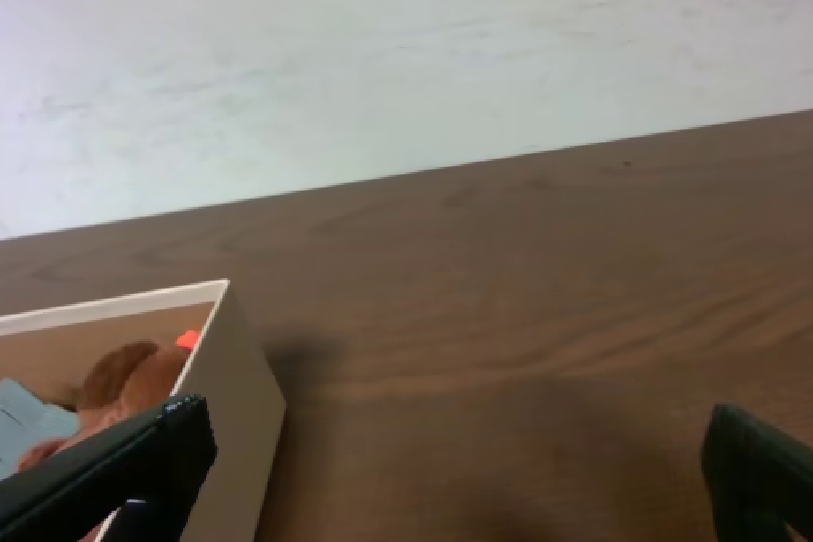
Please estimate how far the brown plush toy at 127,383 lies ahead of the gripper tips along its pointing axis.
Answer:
About 0.123 m
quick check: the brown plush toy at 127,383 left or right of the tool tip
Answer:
Left
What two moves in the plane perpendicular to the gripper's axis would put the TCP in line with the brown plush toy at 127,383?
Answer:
Left: 0.153 m, down: 0.088 m
